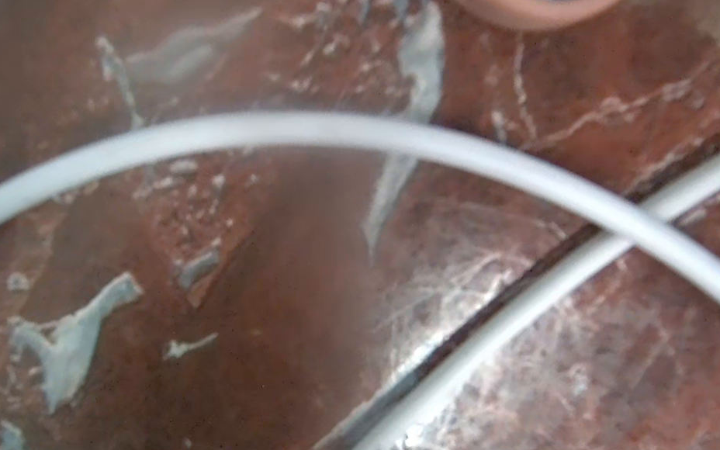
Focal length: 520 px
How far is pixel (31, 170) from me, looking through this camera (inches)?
Looks like 2.7in.
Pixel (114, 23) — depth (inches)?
2.8in.
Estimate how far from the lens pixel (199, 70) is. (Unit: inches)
About 2.9in from the camera.
